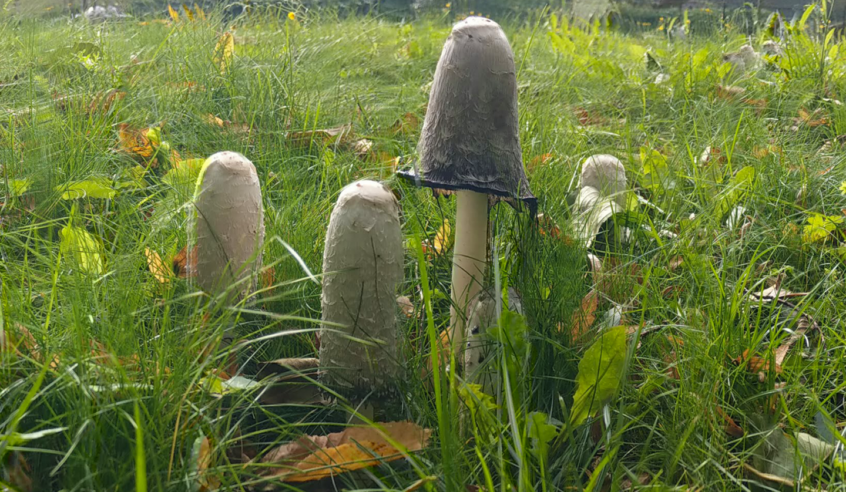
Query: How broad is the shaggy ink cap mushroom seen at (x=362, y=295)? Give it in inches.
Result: 1.6
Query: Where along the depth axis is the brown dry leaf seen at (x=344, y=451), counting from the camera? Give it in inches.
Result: 19.5
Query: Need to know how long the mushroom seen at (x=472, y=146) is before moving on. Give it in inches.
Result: 7.3
